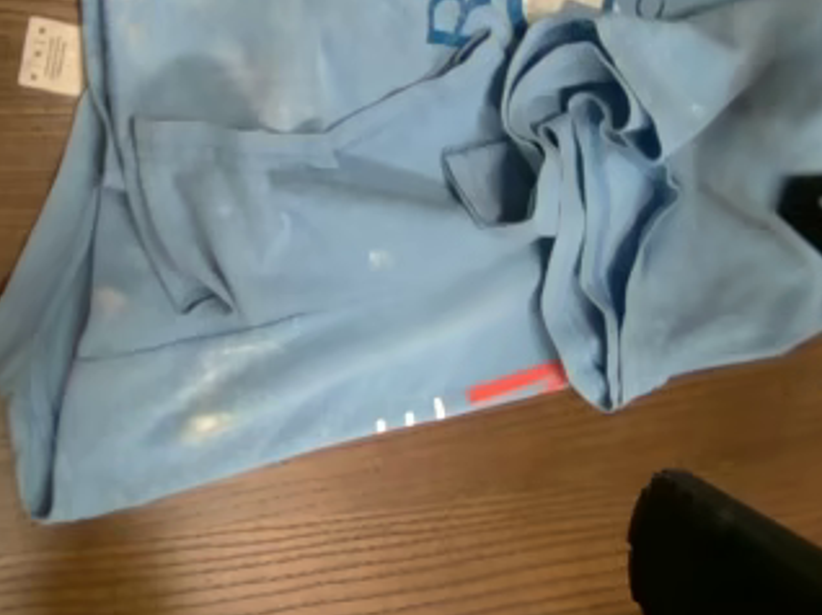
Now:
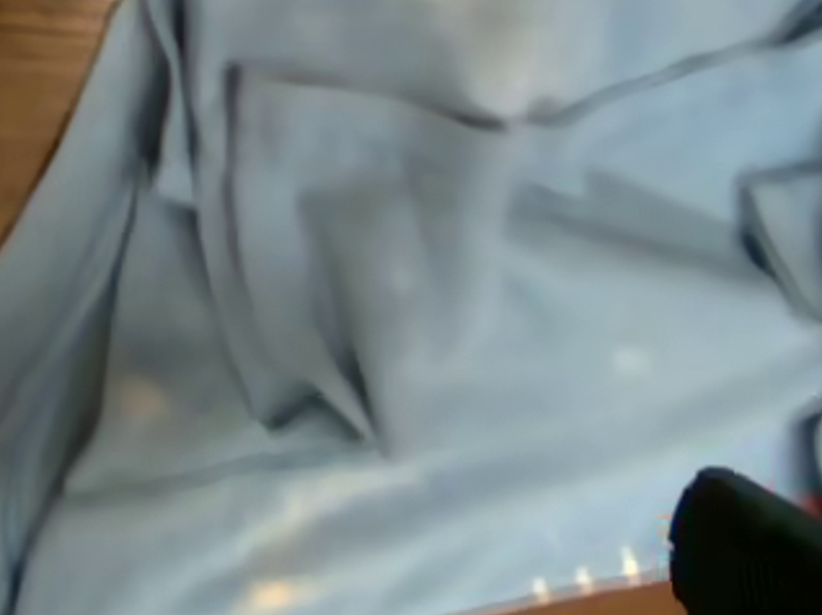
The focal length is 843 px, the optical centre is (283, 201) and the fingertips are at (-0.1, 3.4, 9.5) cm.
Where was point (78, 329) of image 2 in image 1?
[78, 268]
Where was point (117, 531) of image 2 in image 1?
[109, 381]
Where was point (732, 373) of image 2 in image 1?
[457, 266]
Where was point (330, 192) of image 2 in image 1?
[186, 172]
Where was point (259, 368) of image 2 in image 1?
[173, 277]
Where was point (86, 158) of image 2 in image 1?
[72, 176]
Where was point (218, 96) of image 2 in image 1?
[127, 133]
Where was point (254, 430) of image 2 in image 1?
[179, 319]
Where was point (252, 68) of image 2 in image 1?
[138, 116]
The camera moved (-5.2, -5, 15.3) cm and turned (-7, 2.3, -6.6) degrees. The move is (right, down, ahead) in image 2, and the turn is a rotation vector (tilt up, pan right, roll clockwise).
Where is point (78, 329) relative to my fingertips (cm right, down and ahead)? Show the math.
Same point in image 1: (78, 268)
Lens distortion: small
With the camera's turn undone = (78, 268) rotated by (7, -2.3, 6.6) degrees = (41, 139)
Parallax in y = 139 − 329 = -190 px
Pixels from centre = 139 − 201 = -62 px
Depth = (focal length × move down − pixels from centre × move ahead) ÷ parallax = (843 × (-5) − (-62) × 15.3) ÷ (-190) = (-4215 − (-948.6)) ÷ (-190) = -3266.4 ÷ (-190) = 17.2 cm
Right of the camera = (x − centre x) × depth ÷ focal length = (78 − 283) × 17.2 ÷ 843 = -4.2 cm
Down from the camera = (y − centre y) × depth ÷ focal length = (329 − 201) × 17.2 ÷ 843 = 2.6 cm
Offset = (right, down, depth) − fingertips = (-4.2, 2.6, 17.2) − (-0.1, 3.4, 9.5) = (-4.1, -0.8, 7.7) cm
Would closing now pinch that exact spot? no
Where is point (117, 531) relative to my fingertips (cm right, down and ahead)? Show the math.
Same point in image 1: (109, 381)
Lens distortion: small
With the camera's turn undone = (109, 381) rotated by (7, -2.3, 6.6) degrees = (63, 254)
Parallax in y = 254 − 531 = -277 px
Pixels from centre = 254 − 201 = 53 px
Depth = (focal length × move down − pixels from centre × move ahead) ÷ parallax = (843 × (-5) − 53 × 15.3) ÷ (-277) = (-4215 − 810.9) ÷ (-277) = -5025.9 ÷ (-277) = 18.1 cm
Right of the camera = (x − centre x) × depth ÷ focal length = (117 − 283) × 18.1 ÷ 843 = -3.6 cm
Down from the camera = (y − centre y) × depth ÷ focal length = (531 − 201) × 18.1 ÷ 843 = 7.1 cm
Offset = (right, down, depth) − fingertips = (-3.6, 7.1, 18.1) − (-0.1, 3.4, 9.5) = (-3.5, 3.7, 8.6) cm
Would closing now pinch that exact spot? no
